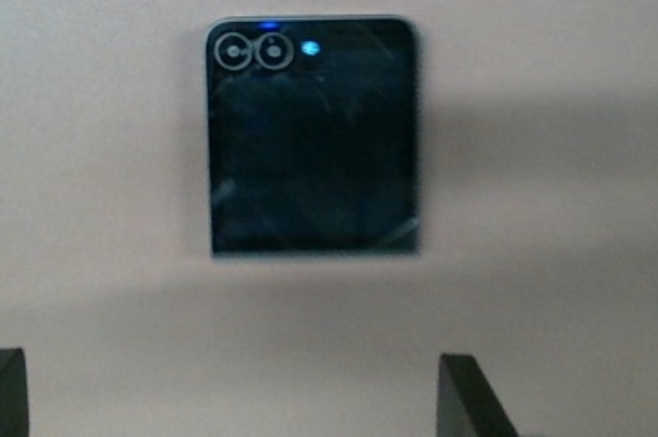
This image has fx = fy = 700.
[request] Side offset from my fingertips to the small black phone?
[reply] Right: 2 centimeters.
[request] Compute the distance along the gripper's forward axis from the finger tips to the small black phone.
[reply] 7 centimeters.
